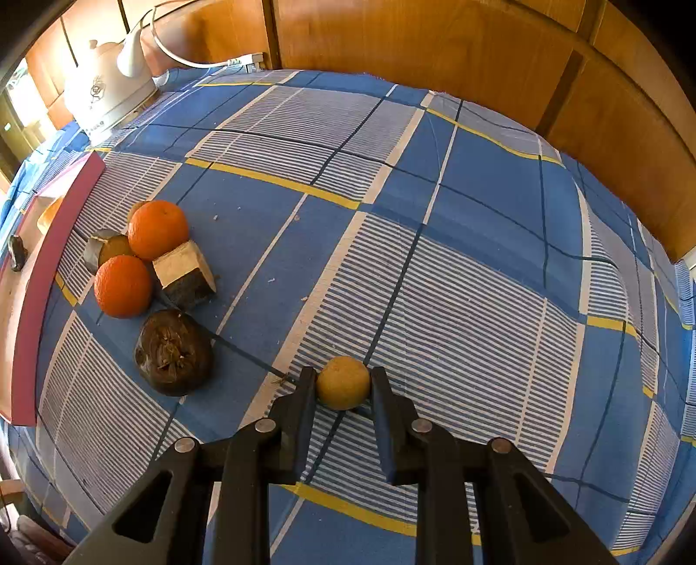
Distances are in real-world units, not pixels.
point-to-point distance point [421, 423]–point [419, 474]:
1.8cm.
point-to-point distance point [160, 421]–point [161, 117]:
35.4cm.
point-to-point distance point [214, 95]–point [261, 314]:
31.4cm.
farther object (point [186, 257] | point [419, 474]):
Point [186, 257].
camera depth of point [421, 423]:
7.9cm.
range to point [214, 95]:
23.4cm.
camera range to point [261, 314]:
13.7cm.
viewer distance to point [160, 421]:
11.1cm.
